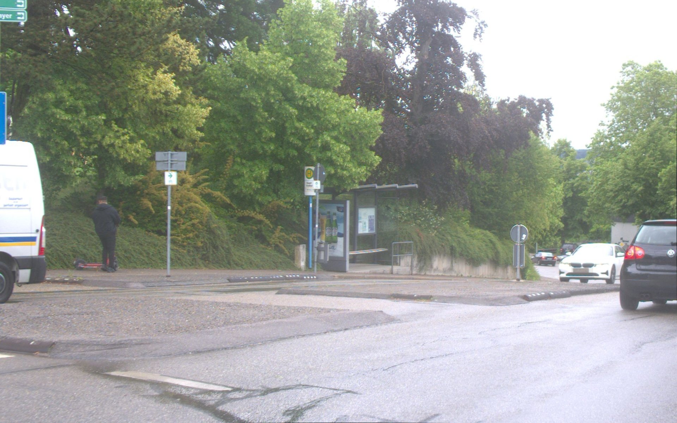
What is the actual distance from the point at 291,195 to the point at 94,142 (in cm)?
949

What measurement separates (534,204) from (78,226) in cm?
3016

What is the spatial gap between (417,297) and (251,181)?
17271mm

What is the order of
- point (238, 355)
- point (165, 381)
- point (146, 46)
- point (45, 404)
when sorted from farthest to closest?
point (146, 46)
point (238, 355)
point (165, 381)
point (45, 404)

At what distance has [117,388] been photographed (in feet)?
31.3

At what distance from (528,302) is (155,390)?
11.8 meters

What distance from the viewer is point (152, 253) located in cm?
3165

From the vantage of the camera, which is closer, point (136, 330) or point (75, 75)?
point (136, 330)

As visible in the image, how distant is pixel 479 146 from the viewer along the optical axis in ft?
159

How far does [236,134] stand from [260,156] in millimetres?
1405

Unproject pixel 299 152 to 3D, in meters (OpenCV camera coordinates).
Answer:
(-1.15, -1.70, 37.85)

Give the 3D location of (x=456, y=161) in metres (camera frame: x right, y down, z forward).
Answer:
(4.77, -1.81, 48.01)

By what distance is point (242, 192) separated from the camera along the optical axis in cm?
3770

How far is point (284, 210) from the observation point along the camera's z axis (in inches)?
1526

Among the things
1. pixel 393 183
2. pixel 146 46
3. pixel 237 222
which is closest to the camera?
pixel 146 46

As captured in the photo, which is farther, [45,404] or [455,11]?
[455,11]

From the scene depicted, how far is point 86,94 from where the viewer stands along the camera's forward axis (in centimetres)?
3097

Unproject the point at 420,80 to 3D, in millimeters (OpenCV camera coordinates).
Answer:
(3302, -4917, 47358)

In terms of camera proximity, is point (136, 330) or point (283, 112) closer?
point (136, 330)

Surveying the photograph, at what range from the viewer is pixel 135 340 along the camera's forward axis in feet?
38.8

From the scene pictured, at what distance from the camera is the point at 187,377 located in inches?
403

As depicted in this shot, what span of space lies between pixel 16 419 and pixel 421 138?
129ft

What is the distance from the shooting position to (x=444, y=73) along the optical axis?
4700cm
